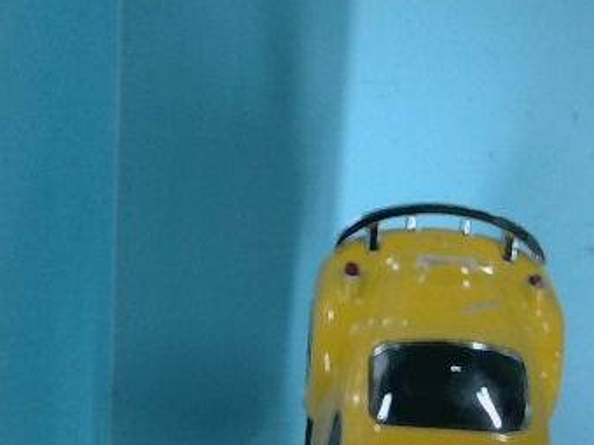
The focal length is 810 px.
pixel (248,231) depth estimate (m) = 0.226
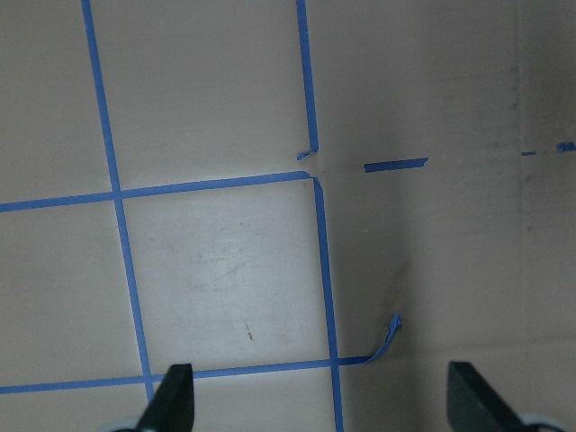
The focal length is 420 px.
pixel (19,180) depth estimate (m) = 0.502
